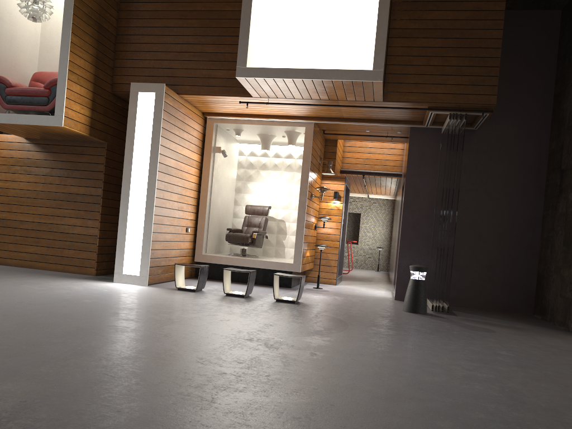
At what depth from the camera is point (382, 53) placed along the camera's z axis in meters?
6.44

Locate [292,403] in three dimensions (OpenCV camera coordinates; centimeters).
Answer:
(4, 93, 282)

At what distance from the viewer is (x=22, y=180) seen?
8.51 meters

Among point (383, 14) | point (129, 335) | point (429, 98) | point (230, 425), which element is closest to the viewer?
point (230, 425)

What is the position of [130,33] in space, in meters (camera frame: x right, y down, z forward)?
(-2.56, -3.39, 8.15)

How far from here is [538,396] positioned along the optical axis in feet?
11.1

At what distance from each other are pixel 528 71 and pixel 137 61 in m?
6.51

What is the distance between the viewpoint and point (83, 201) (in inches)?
326

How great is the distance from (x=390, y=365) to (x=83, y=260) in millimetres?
6096

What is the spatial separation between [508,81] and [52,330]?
7.87 metres

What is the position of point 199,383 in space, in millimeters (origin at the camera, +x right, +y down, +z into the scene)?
(-531, 882, 3027)

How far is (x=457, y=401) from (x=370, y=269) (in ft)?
49.3

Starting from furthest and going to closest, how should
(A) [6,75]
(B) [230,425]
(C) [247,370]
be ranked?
(A) [6,75] → (C) [247,370] → (B) [230,425]

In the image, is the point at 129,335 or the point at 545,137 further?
the point at 545,137

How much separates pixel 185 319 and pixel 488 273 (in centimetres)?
553

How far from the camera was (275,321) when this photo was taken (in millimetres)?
5440

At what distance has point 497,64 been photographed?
23.1ft

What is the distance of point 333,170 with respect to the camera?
1048cm

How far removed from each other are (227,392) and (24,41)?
781cm

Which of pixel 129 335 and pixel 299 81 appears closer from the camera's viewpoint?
pixel 129 335

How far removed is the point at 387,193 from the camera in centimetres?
1515

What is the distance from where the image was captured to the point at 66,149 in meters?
8.35
